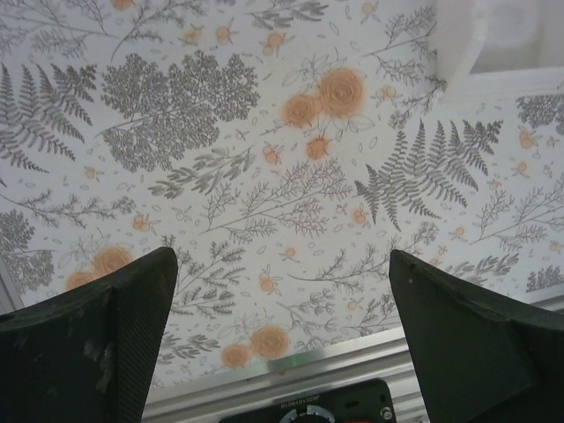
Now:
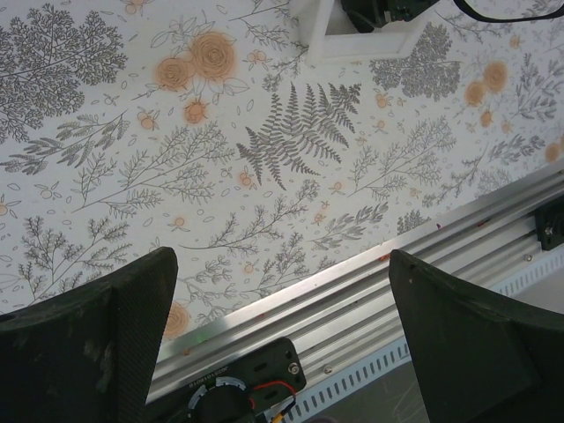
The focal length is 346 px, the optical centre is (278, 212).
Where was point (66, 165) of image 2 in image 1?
[198, 192]
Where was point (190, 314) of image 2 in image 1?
[290, 340]
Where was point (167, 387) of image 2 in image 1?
[261, 402]
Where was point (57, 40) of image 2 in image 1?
[203, 81]
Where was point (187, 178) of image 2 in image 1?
[302, 211]
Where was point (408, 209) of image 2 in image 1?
[544, 264]
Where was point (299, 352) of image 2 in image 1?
[393, 396]
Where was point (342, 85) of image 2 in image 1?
[479, 123]
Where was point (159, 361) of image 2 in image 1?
[256, 377]
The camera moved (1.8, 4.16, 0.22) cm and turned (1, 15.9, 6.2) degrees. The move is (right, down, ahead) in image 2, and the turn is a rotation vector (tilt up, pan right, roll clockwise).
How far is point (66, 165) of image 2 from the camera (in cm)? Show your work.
Match in image 1: (198, 192)
Lens distortion: small
With the camera's turn undone = (198, 192) rotated by (-1, -15.9, -6.2) degrees = (85, 212)
Disparity in y = 212 − 165 = 47 px
Pixels from centre = 212 − 212 = 0 px
Depth = (focal length × move down − pixels from centre × move ahead) ÷ disparity = (346 × 4.16 − 0 × 0.22) ÷ 47 = (1439.36 − 0) ÷ 47 = 1439.36 ÷ 47 = 30.6 cm
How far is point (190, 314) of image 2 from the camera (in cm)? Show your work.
Match in image 1: (290, 340)
Lens distortion: small
With the camera's turn undone = (290, 340) rotated by (-1, -15.9, -6.2) degrees = (207, 353)
Disparity in y = 353 − 314 = 39 px
Pixels from centre = 353 − 212 = 141 px
Depth = (focal length × move down − pixels from centre × move ahead) ÷ disparity = (346 × 4.16 − 141 × 0.22) ÷ 39 = (1439.36 − 31.02) ÷ 39 = 1408.34 ÷ 39 = 36.1 cm
